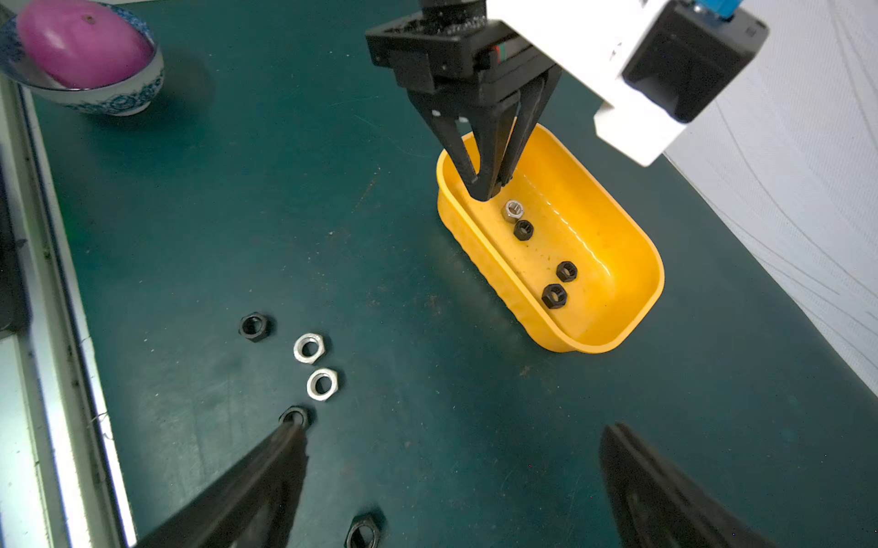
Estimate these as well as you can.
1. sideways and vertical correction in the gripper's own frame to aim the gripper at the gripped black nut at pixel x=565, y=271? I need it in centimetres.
You'd move 14.2 cm to the right and 8.3 cm down.
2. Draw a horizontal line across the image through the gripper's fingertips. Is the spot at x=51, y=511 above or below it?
In the image, the spot at x=51, y=511 is below the gripper's fingertips.
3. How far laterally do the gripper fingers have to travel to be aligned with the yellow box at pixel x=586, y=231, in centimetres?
Looks like 17.7 cm to the right.
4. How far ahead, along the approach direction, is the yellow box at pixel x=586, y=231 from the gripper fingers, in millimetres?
Looks like 313 mm.
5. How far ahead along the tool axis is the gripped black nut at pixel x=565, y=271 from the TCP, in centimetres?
Looks like 27.5 cm.
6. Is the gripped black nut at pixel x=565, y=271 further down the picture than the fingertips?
No.
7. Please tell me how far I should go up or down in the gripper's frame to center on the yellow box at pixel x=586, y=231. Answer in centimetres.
The up/down offset of the yellow box at pixel x=586, y=231 from the tool axis, in the gripper frame, is 4.9 cm down.
